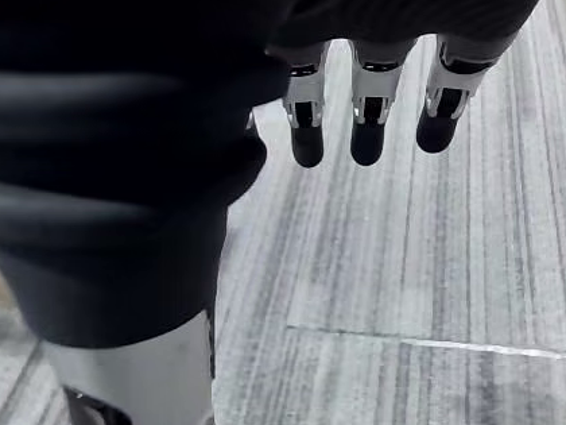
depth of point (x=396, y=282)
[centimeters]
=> about 41.3 cm
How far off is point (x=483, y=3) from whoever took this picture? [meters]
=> about 0.073 m
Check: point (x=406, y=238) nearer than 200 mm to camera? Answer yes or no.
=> no
